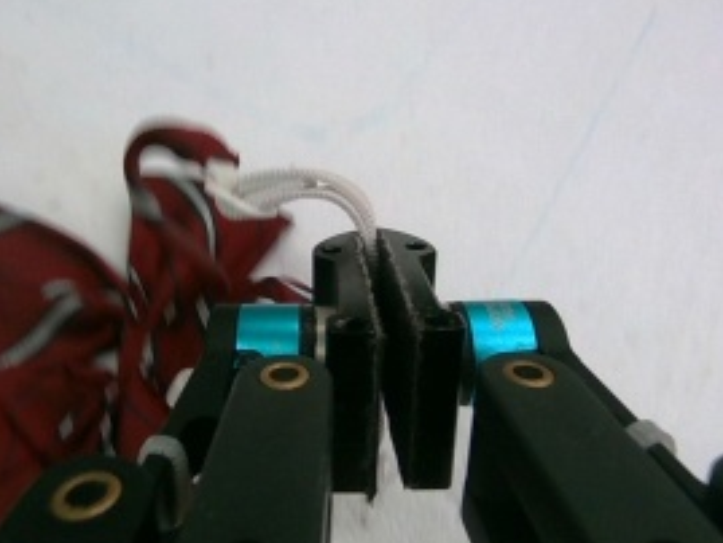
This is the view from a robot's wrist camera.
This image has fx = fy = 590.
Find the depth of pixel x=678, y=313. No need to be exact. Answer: Pixel x=678, y=313 appears at a camera distance of 20cm.
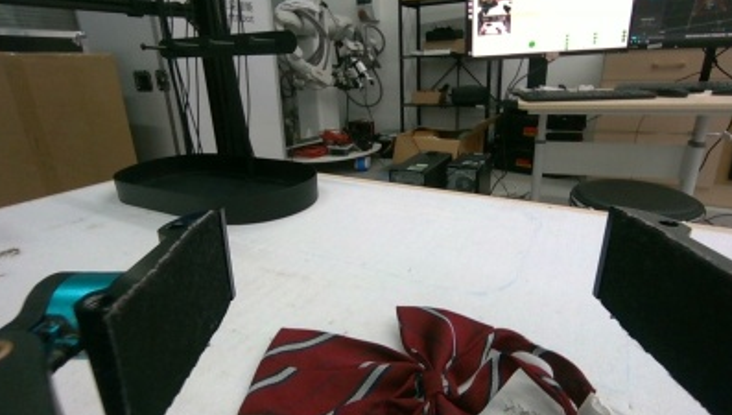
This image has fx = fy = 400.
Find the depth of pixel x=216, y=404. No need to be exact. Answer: Pixel x=216, y=404 appears at a camera distance of 20cm.
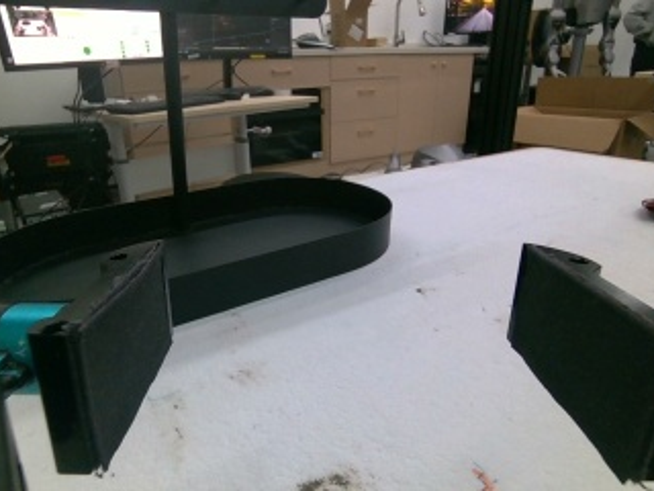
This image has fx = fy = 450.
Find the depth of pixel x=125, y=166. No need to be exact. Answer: Pixel x=125, y=166 appears at a camera distance of 171cm.
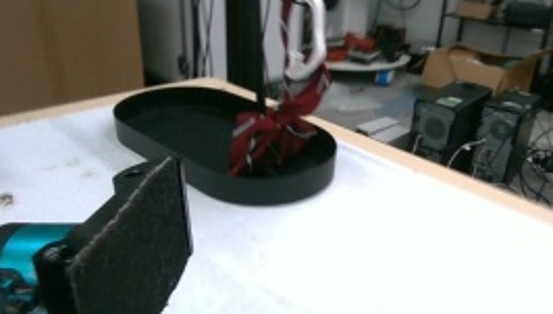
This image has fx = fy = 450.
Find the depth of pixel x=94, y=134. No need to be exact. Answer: Pixel x=94, y=134 appears at a camera distance of 56cm.
